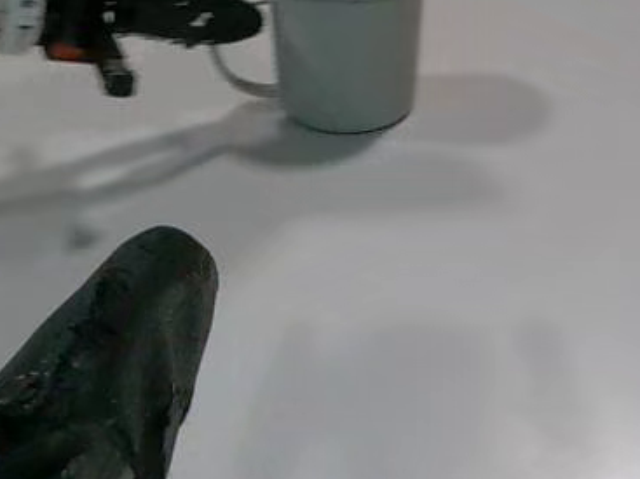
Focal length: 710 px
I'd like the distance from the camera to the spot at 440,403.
0.233 metres
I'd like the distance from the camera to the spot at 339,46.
0.341 metres
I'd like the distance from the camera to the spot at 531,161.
0.335 metres
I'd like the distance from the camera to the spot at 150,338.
0.080 metres
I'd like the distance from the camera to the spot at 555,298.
0.261 metres
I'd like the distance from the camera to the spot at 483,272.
0.276 metres
